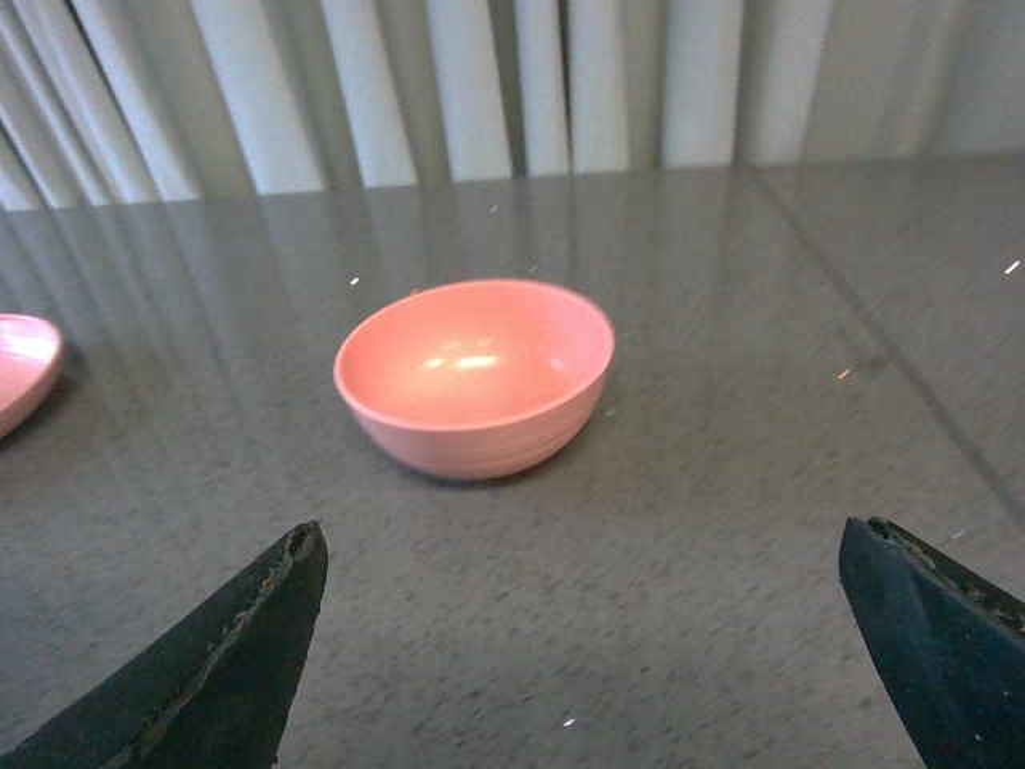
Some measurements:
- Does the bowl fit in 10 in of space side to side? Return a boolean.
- true
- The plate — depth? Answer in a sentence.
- The camera is 17.2 in from the plate.
